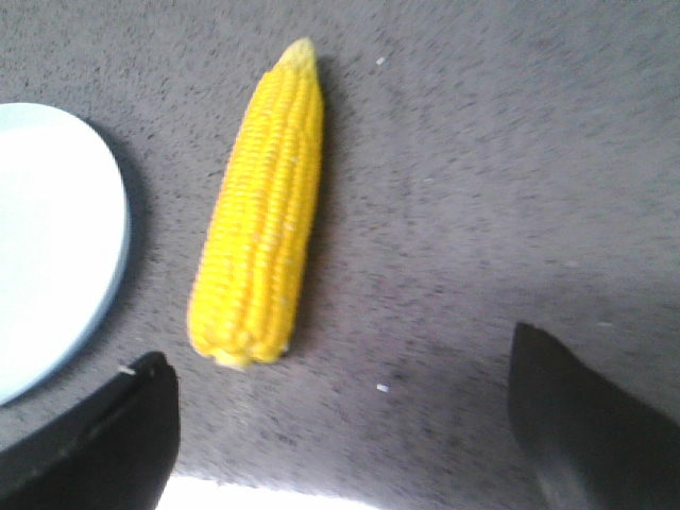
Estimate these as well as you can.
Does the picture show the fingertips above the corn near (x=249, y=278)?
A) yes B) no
B
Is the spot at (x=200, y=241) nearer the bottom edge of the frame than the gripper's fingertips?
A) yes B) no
B
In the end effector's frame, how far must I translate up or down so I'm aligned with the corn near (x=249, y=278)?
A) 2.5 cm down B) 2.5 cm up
A
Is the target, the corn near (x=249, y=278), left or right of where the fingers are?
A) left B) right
A
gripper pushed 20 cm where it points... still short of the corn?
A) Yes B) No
B
